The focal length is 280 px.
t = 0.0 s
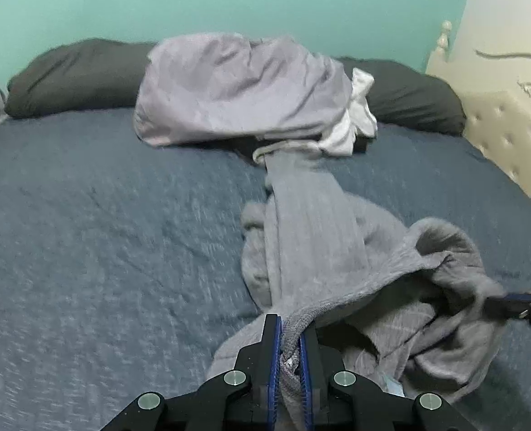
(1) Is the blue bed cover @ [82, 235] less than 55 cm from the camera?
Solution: yep
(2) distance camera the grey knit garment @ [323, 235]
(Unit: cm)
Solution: 33.7 cm
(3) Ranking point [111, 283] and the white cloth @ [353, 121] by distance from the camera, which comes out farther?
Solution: the white cloth @ [353, 121]
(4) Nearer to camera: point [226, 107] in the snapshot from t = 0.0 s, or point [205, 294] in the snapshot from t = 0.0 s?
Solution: point [205, 294] in the snapshot from t = 0.0 s
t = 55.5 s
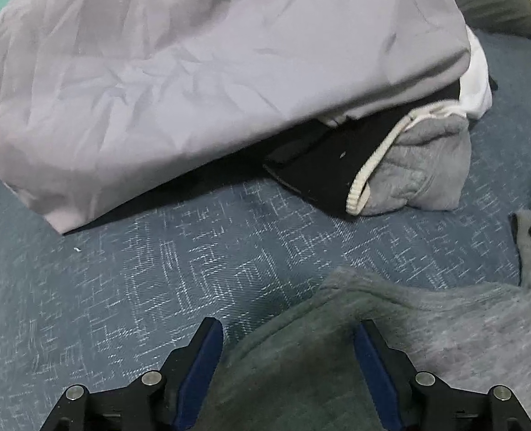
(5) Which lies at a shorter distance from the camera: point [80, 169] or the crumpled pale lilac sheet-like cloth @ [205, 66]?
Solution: point [80, 169]
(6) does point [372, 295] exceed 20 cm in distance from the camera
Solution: nope
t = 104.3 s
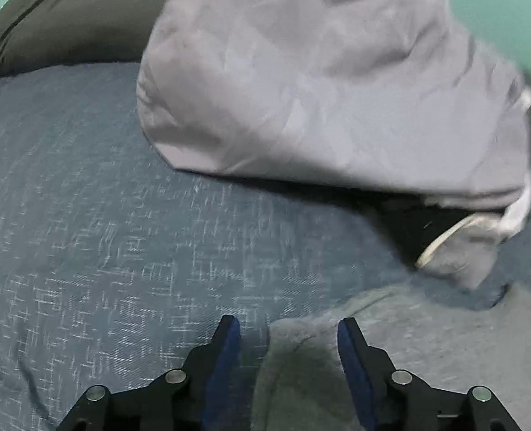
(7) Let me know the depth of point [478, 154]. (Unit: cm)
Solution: 22.8 cm
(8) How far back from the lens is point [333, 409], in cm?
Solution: 13.3 cm
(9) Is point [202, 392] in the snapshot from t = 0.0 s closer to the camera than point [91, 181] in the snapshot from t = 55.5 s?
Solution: yep
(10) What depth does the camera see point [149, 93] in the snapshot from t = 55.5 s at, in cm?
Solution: 17.4 cm
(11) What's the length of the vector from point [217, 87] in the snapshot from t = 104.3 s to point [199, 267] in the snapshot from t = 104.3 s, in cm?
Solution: 13.3 cm
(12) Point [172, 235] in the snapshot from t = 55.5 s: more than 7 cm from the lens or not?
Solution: yep
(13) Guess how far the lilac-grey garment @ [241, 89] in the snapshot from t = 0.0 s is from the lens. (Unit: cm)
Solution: 66.5 cm
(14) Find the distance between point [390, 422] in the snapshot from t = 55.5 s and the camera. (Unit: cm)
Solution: 5.7 cm
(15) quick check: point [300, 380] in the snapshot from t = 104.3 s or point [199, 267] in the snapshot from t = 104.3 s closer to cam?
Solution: point [300, 380] in the snapshot from t = 104.3 s
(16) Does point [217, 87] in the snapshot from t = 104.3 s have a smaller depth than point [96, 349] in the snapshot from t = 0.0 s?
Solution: yep
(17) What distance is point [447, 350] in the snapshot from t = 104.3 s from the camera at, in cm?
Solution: 16.6 cm
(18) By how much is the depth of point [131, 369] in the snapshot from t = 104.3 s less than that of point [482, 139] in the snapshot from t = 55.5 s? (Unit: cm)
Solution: 8.4 cm
